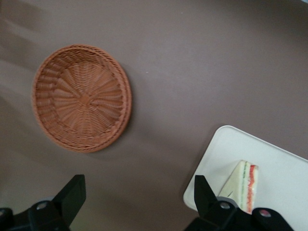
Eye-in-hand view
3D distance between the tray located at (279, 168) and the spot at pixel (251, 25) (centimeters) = 38.9
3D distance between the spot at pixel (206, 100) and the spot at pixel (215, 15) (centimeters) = 22.3
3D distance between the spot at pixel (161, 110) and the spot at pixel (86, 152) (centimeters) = 24.1
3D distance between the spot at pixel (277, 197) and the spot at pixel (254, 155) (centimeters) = 13.6
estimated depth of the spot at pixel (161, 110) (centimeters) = 53.3
